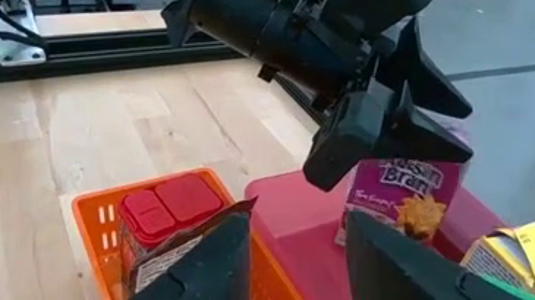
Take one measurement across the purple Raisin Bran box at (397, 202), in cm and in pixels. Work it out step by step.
Physical span ≈ 7.7 cm
Endpoints: (346, 202), (449, 202)
Span in the image = 449 − 346 = 103 px
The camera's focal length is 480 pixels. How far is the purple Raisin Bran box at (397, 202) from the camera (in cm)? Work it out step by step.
Distance = focal length × physical span ÷ span in the image = 480 × 7.7 ÷ 103 = 35.9 cm
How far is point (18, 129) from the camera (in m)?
0.48
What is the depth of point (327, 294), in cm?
37.1
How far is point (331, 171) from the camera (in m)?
0.26
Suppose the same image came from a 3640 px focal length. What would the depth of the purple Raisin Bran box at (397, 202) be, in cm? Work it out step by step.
Distance = focal length × physical span ÷ span in the image = 3640 × 7.7 ÷ 103 = 272.1 cm
